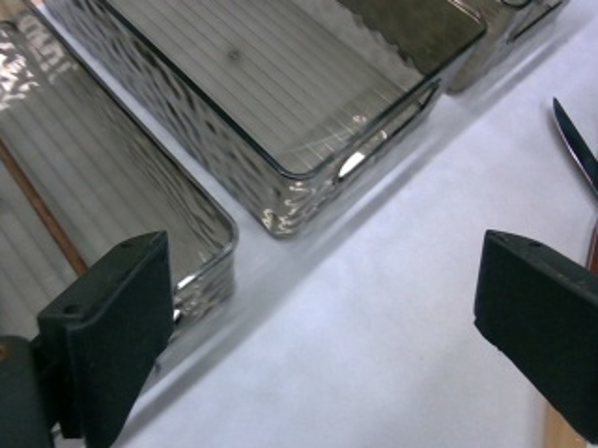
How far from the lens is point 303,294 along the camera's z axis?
9.06 inches

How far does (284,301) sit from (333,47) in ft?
0.644

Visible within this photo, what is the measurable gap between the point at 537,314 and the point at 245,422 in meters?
0.165

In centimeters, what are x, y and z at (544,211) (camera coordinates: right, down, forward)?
(16.3, -0.8, 27.0)

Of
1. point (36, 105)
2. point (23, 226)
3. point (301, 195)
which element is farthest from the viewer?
point (36, 105)

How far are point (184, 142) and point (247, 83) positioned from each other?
69 mm

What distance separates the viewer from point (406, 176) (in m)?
0.269

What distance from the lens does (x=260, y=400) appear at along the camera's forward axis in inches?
8.08

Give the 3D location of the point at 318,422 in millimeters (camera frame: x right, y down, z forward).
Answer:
(10, 101, 204)

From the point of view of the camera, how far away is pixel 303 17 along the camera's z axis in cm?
31.5

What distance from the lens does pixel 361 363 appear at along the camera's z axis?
21.8cm

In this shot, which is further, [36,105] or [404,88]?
[404,88]

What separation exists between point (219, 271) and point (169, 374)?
77 millimetres

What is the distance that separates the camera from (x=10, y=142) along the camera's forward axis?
0.801ft

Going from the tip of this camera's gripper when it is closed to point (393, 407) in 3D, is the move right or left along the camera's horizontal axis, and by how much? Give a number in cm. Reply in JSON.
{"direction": "right", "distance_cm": 4.1}

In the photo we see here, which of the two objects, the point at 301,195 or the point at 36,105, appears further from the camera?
the point at 36,105

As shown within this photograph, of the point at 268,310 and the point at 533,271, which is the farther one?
the point at 268,310

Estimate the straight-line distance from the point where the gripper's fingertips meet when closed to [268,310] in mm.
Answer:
120

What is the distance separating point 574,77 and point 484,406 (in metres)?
0.268

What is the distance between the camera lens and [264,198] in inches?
8.21

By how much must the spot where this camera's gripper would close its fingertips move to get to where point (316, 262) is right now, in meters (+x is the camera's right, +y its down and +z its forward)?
(0.002, 0.015, 0.125)

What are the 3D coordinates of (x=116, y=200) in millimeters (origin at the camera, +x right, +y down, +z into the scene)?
(-107, -14, 237)

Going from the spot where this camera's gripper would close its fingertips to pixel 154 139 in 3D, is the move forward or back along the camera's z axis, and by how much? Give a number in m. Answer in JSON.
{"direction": "forward", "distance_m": 0.055}

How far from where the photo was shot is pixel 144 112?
264 millimetres

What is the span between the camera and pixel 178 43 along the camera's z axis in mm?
291

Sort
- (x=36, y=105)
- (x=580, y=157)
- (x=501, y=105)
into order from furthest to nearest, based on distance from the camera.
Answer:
(x=501, y=105) → (x=580, y=157) → (x=36, y=105)

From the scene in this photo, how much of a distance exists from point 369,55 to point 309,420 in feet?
0.816
